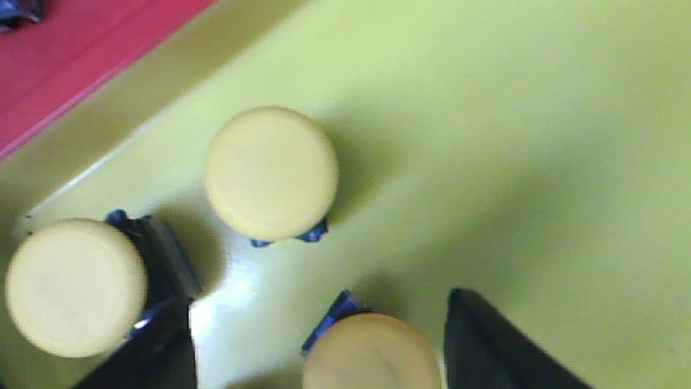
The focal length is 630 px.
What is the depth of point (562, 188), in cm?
24.6
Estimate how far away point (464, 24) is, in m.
0.25
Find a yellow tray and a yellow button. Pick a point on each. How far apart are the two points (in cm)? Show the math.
Yellow tray: at (511, 70), depth ≈ 25.2 cm
Yellow button: at (273, 170), depth ≈ 17.5 cm
Difference in the image plane ≈ 9.9 cm
Depth difference = 25.2 - 17.5 = 7.7 cm
Straight-line distance = √(difference in the image plane² + depth difference²) = √(9.9² + 7.7²) = 12.5 cm
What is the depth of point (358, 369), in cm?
16.9
